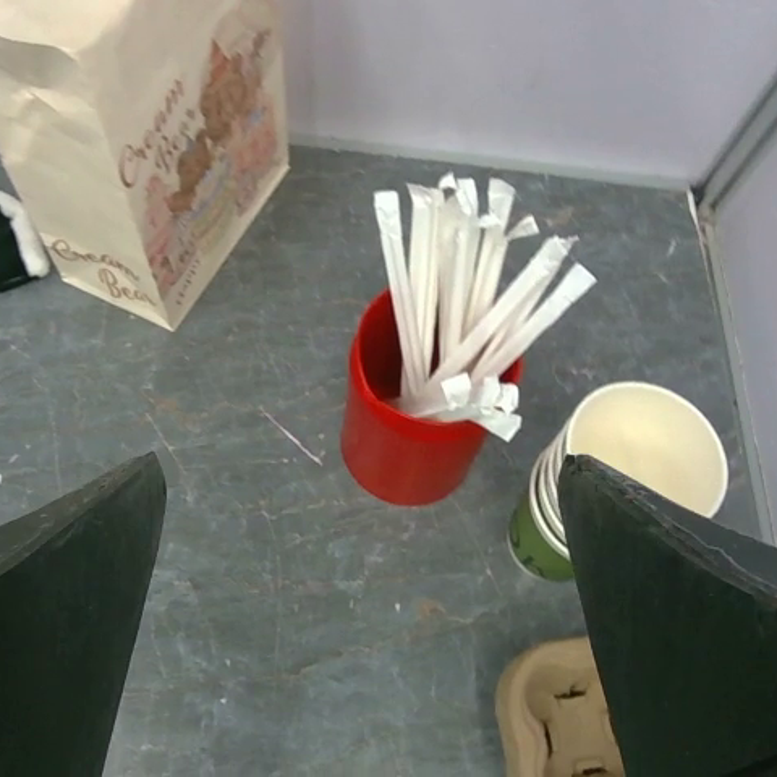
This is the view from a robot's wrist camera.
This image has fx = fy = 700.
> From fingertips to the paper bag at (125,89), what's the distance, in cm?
The gap is 33.3 cm.
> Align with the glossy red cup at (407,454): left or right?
Should be right.
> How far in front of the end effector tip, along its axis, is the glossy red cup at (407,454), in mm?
Around 168 mm to go.
